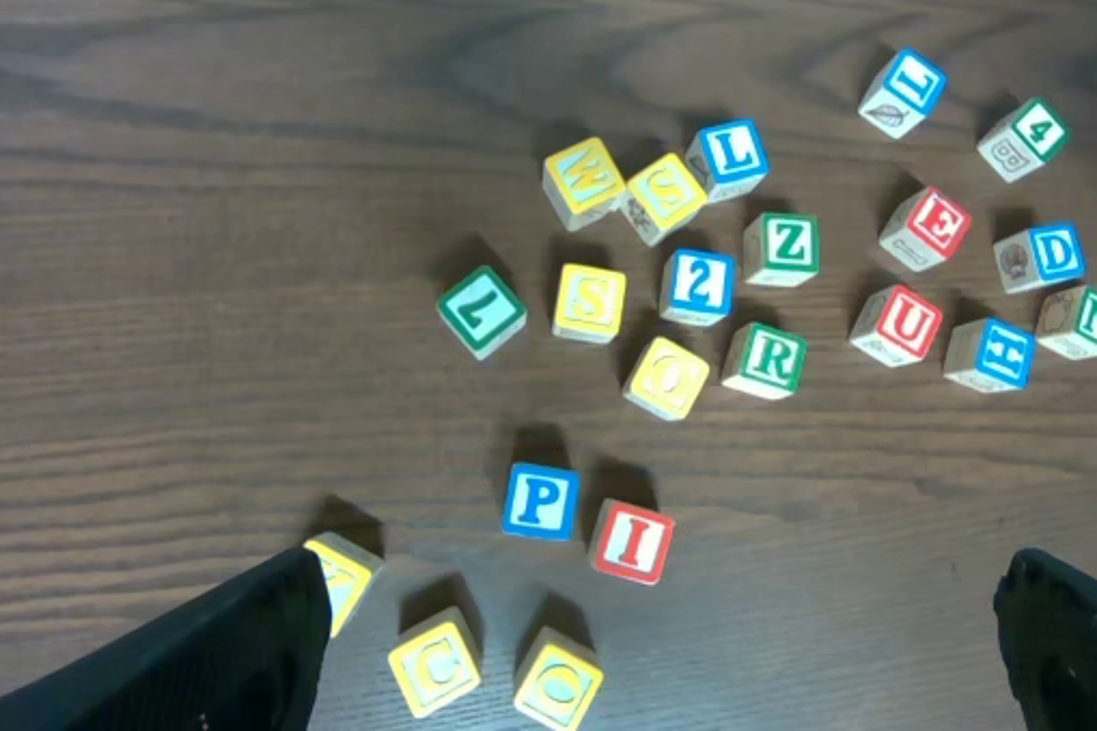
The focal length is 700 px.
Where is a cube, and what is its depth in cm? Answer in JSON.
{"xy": [1022, 145], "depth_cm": 39.3}
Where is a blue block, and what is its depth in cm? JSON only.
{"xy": [544, 486], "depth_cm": 31.1}
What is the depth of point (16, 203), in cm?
31.5
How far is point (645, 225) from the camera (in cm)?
35.4
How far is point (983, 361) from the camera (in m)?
0.363
